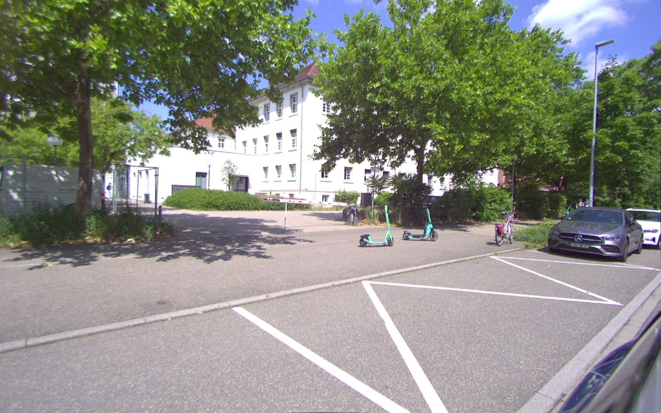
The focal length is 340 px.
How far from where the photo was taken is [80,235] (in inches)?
317

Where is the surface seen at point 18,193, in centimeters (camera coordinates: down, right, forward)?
(-26, -921, 1025)

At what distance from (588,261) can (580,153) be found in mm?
12556

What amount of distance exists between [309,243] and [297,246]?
2.25ft

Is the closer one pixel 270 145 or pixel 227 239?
pixel 227 239

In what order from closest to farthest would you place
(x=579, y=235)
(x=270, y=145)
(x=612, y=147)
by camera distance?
(x=579, y=235)
(x=612, y=147)
(x=270, y=145)

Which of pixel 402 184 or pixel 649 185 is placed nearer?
pixel 402 184

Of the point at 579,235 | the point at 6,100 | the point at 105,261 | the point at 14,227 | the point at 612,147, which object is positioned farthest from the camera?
the point at 612,147

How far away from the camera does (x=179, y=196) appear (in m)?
25.2

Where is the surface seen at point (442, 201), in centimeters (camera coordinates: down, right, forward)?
(-4, 627, 1836)

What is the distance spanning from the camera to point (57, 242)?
7.64 metres

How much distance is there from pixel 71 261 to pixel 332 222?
1075cm

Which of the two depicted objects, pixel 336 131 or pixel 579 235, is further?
pixel 336 131

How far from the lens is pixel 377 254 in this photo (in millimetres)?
8141

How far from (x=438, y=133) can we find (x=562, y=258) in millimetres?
5574

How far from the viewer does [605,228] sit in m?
9.29

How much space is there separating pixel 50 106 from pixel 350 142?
40.9ft

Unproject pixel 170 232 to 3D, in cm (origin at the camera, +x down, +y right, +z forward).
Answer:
(84, -457, 1006)

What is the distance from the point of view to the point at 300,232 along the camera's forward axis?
11.7 m

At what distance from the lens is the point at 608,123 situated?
17.3 meters

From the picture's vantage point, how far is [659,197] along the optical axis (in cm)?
2043

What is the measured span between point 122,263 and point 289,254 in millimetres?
3204

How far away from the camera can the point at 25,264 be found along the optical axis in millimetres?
5758
